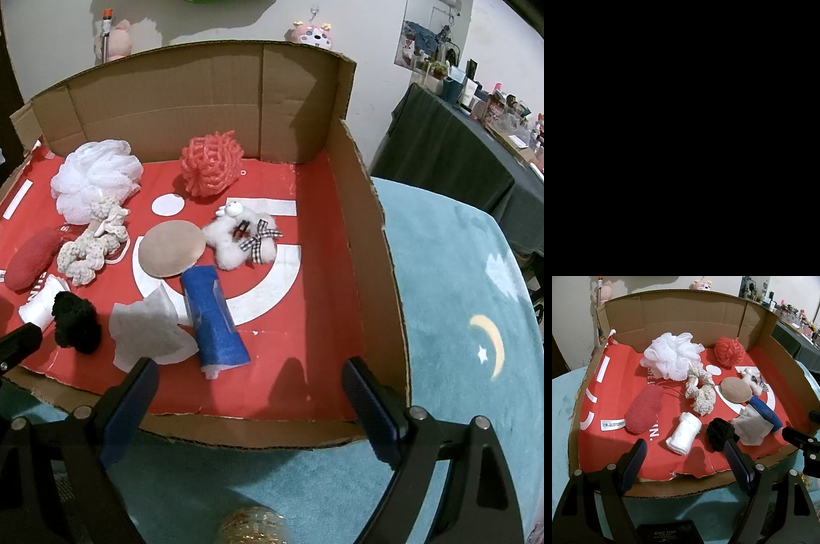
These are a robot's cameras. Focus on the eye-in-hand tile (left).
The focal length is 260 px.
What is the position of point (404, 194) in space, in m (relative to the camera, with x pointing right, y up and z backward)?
(0.164, 0.098, -0.277)

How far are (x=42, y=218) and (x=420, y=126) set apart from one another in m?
1.083

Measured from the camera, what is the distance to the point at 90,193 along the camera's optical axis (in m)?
0.178

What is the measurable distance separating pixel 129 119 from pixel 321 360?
0.966ft

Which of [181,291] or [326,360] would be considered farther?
[181,291]

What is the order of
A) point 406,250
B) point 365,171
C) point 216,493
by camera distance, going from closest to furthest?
point 216,493
point 365,171
point 406,250

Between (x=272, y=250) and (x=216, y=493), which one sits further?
(x=272, y=250)

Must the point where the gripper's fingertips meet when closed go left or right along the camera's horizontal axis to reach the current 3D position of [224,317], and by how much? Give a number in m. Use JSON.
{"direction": "left", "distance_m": 0.019}

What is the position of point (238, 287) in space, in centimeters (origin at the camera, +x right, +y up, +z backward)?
(-2.4, -1.2, -18.3)

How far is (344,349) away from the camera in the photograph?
0.147 metres

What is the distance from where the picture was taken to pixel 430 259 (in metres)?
0.222

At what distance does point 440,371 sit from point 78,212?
33.4cm

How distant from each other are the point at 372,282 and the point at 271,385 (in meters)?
0.085

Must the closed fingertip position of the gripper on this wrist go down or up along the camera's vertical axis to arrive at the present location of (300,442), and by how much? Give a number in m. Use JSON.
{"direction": "down", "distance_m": 0.032}

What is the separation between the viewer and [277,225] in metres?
0.220

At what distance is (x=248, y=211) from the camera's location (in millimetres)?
206

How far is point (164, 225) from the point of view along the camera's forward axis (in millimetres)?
195

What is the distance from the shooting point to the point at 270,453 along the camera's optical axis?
0.127 metres

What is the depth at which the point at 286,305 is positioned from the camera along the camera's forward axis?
17.9 cm

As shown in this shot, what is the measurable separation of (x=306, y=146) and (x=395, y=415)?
25.6 cm

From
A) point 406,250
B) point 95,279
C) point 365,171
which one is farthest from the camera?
point 406,250

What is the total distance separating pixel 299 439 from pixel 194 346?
3.20 inches

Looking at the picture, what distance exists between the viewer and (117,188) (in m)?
0.190

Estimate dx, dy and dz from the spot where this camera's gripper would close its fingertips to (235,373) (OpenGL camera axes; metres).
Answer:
(-0.012, -0.017, -0.023)

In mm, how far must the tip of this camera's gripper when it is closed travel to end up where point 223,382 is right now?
34

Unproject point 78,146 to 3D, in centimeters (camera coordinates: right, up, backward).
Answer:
(-23.3, 16.3, -22.3)
